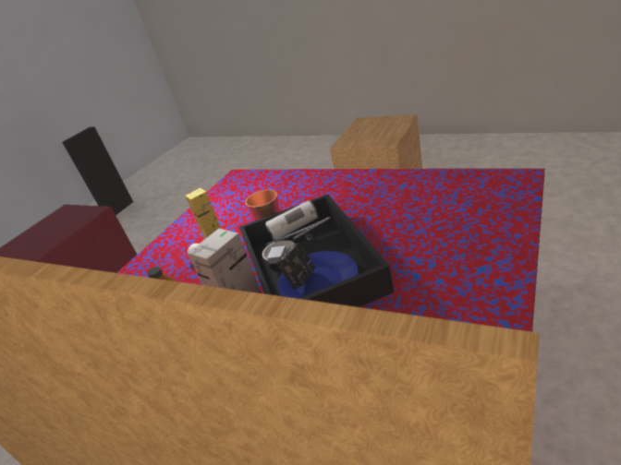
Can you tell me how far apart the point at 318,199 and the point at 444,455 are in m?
0.951

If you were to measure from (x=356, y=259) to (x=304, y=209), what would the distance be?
190 mm

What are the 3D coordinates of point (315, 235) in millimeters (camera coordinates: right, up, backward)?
(13, -9, -1224)

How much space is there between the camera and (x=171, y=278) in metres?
1.028

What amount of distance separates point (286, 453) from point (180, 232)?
1.083 meters

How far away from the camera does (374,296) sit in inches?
37.92

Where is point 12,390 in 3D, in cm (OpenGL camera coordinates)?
(-46.5, -24.7, -71.7)

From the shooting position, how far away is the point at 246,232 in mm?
1216

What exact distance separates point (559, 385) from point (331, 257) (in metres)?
1.159

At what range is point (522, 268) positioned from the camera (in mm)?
944

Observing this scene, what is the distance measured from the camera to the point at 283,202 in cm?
142.9

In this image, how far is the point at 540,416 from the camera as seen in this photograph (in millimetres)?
1586

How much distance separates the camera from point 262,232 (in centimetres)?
123.1

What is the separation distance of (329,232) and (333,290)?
327mm

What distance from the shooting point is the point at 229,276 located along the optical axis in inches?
39.22

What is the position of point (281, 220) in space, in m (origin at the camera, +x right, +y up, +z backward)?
(-0.075, 0.029, -1.162)

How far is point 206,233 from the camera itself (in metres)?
1.222

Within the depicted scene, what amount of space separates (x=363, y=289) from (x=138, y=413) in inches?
20.51
